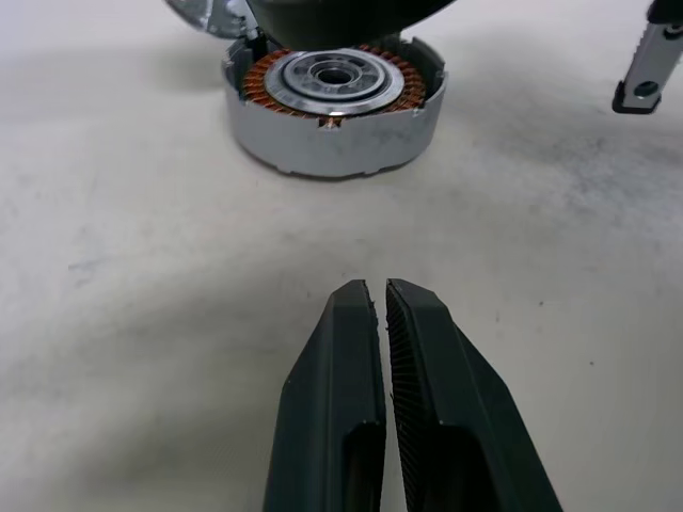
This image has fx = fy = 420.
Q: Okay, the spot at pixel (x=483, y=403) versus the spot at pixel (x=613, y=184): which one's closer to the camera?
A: The spot at pixel (x=483, y=403).
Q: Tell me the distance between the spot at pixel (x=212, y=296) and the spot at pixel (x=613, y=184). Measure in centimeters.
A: 16.7 centimeters.
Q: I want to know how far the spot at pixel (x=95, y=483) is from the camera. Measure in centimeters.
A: 9.6 centimeters.
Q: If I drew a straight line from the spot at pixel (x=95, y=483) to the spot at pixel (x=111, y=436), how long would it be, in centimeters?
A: 1.0 centimeters.
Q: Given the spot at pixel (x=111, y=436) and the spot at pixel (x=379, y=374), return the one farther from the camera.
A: The spot at pixel (x=111, y=436).
